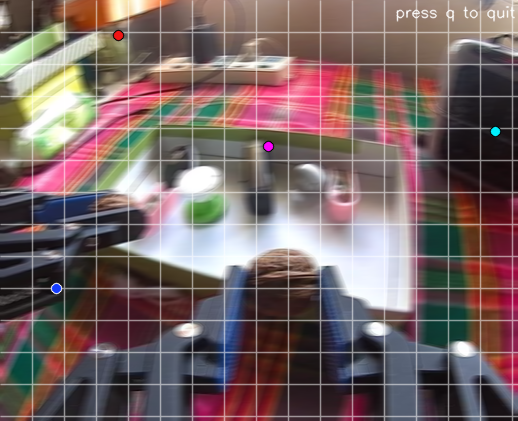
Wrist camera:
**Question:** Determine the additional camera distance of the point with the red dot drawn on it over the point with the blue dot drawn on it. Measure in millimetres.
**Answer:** approximately 382 millimetres

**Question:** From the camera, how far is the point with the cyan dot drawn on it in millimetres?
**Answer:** approximately 174 millimetres

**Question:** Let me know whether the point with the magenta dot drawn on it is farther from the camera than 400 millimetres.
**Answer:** no

